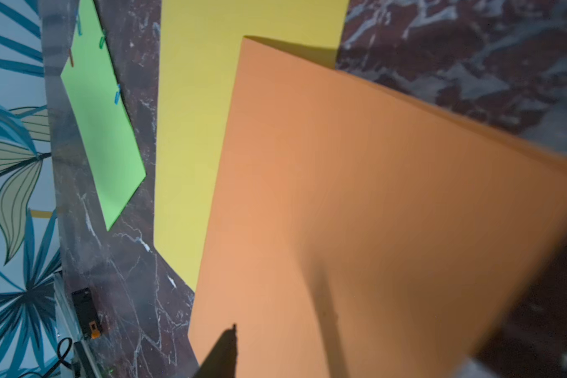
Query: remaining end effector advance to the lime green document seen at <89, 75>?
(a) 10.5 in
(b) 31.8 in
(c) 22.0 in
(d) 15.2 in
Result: (a) 10.5 in
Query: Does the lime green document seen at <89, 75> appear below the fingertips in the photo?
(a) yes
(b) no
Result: (b) no
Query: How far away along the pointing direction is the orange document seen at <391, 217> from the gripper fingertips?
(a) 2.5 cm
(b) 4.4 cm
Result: (a) 2.5 cm
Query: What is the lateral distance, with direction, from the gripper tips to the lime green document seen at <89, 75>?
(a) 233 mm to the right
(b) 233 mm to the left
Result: (b) 233 mm to the left
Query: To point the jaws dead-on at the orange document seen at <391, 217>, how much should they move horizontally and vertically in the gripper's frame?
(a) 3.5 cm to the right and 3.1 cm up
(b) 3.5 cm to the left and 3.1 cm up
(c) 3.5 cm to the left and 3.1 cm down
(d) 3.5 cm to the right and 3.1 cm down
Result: (a) 3.5 cm to the right and 3.1 cm up
